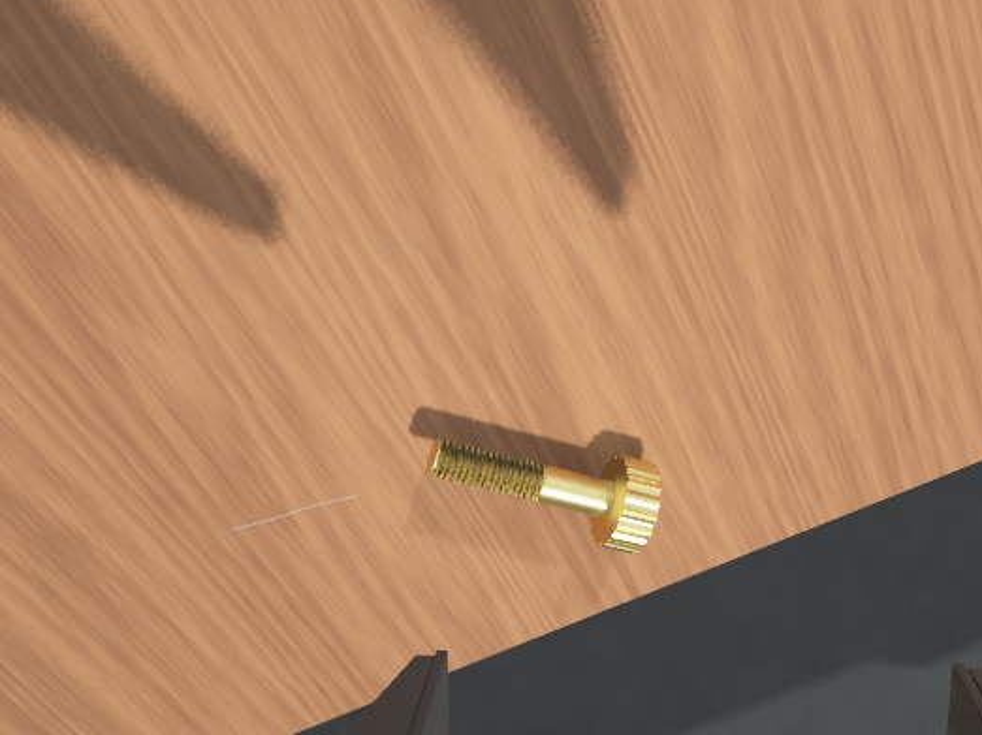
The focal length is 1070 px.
**Should the end effector go left or right so it's aligned with the bolt?
[A] right
[B] left**
B

**lateral/vertical alignment correction for the spot at pixel (x=719, y=192)
[A] right 0.9 centimeters, up 5.1 centimeters
[B] right 0.9 centimeters, down 5.1 centimeters**
A

**In the image from the wrist camera, what shift lines the gripper up on the spot at pixel (x=29, y=32)?
[A] right 10.4 centimeters, down 7.9 centimeters
[B] left 10.4 centimeters, down 7.9 centimeters
[C] right 10.4 centimeters, up 7.9 centimeters
[D] left 10.4 centimeters, up 7.9 centimeters**
D

**What is the depth gap between the gripper fingertips and the bolt, along the approach direction only?
[A] 8.9 centimeters
[B] 5.2 centimeters**
A

**How far forward must the end effector still travel before its fingertips come level with the spot at pixel (x=29, y=32)?
[A] 5.8 centimeters
[B] 3.3 centimeters**
A

**remaining end effector advance to the spot at pixel (x=719, y=192)?
[A] 17.5 centimeters
[B] 4.2 centimeters
[C] 8.5 centimeters**
C

